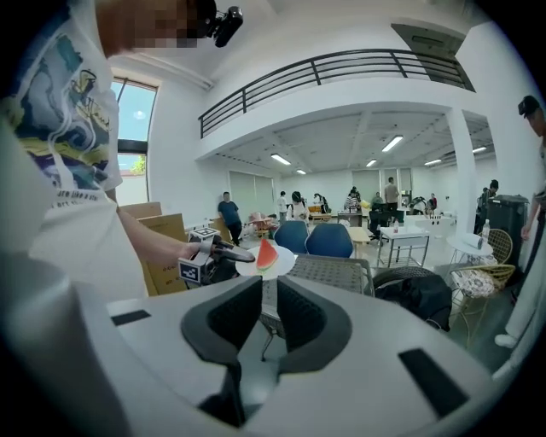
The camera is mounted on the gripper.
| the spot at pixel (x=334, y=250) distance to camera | 1.00 meters |
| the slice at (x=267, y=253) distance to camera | 0.29 meters |
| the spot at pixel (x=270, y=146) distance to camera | 3.13 meters |
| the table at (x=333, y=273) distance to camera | 0.65 meters |
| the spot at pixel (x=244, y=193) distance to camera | 4.49 meters |
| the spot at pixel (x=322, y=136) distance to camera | 2.64 meters |
